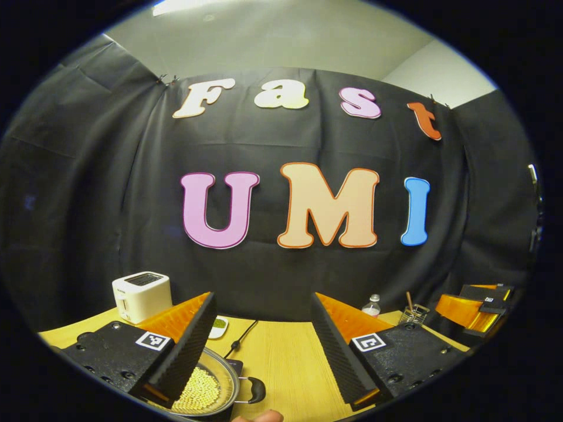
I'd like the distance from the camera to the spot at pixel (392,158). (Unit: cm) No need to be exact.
58
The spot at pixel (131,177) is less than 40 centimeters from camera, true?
no
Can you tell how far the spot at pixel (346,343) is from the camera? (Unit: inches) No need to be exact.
3
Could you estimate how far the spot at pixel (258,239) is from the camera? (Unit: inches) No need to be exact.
23
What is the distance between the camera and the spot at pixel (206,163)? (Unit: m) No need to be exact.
0.59
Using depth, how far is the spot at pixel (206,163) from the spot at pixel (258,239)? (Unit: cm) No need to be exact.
34
